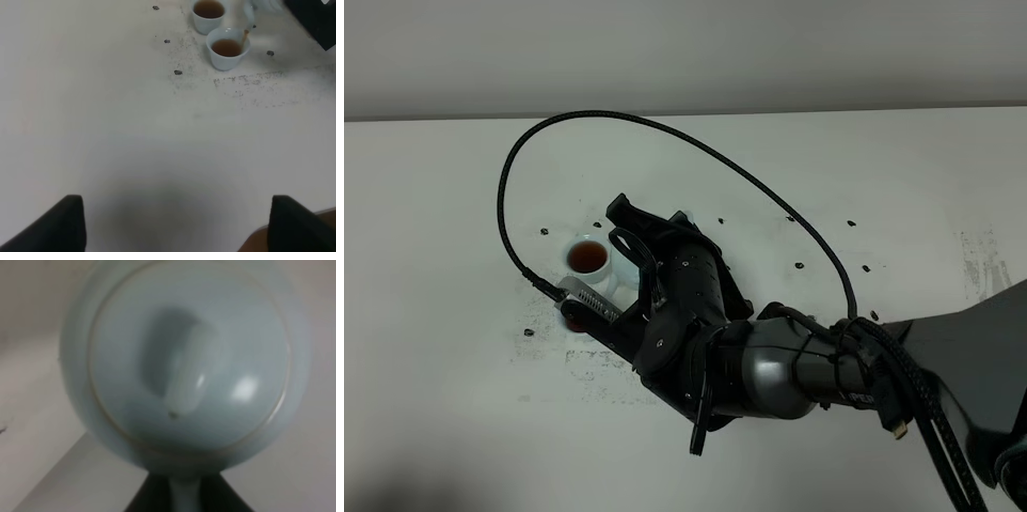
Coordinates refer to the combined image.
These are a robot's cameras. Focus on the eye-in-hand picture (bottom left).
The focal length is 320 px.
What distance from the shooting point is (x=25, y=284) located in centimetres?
16.4

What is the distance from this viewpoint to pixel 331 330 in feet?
1.228

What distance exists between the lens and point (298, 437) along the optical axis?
464mm

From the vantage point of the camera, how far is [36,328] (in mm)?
199

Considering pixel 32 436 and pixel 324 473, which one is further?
pixel 324 473

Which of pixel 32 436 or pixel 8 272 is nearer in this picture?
pixel 8 272

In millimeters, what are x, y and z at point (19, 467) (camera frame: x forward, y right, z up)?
(392, -180, -97)

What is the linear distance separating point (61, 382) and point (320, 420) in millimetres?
351

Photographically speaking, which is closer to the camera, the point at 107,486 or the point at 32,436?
the point at 32,436

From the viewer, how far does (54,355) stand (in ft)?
0.798

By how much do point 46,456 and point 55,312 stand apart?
0.957ft

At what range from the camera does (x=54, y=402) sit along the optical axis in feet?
1.045

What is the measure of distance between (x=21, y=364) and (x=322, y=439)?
414 mm

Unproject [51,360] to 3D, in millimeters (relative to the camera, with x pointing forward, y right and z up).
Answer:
(245, -89, 21)

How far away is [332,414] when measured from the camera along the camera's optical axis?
1.440 ft

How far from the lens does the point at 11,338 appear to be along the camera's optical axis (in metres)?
0.189

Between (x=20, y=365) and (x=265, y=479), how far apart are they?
398mm

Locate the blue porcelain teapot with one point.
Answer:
(189, 364)
